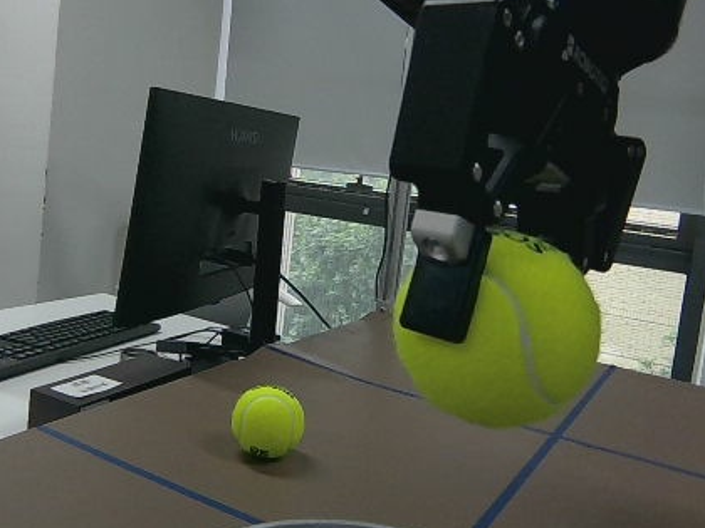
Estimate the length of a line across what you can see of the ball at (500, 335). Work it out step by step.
True span ~ 6.9 cm
Edges: (415, 382), (589, 287)
Span in pixels = sqrt((589 - 415)**2 + (382 - 287)**2) = 198 px
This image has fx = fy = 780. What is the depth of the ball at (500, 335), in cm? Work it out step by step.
Distance = focal length * true span / span in pixels = 780 * 6.9 / 198 = 27.2 cm
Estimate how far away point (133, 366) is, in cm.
106.4
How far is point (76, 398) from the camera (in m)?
0.928
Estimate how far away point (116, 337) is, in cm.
136.2
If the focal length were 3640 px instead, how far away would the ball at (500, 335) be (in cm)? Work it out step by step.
Distance = focal length * true span / span in pixels = 3640 * 6.9 / 198 = 126.8 cm
